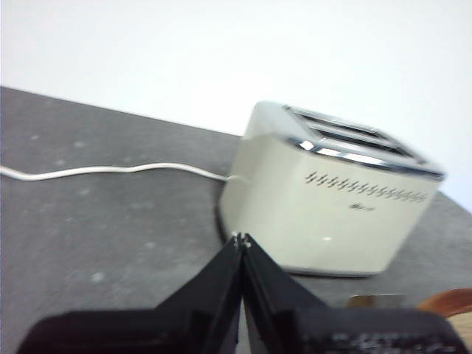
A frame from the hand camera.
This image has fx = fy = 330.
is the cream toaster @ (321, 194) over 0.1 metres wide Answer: yes
